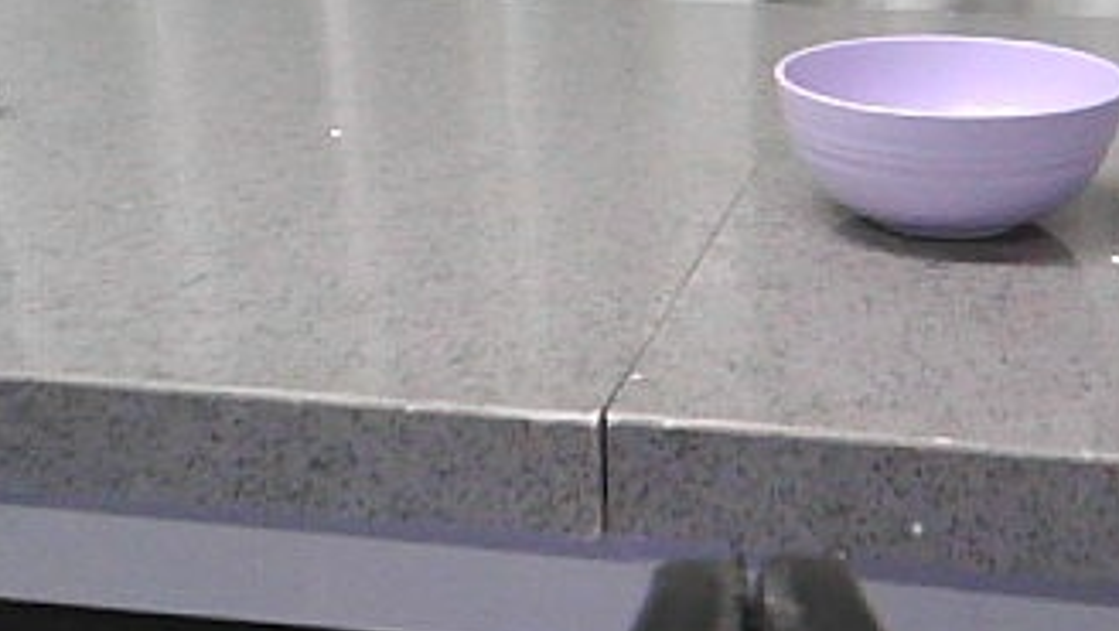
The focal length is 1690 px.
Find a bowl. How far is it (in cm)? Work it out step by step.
Pixel: (936, 134)
Endpoints: (793, 136), (1110, 136)
Size in the image = 1110 - 793 = 317 px
Actual size ~ 11.4 cm
Distance = focal length * actual size / size in the image = 1690 * 11.4 / 317 = 60.8 cm
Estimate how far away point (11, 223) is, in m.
0.643
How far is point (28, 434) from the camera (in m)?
0.521
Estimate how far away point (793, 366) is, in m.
0.517
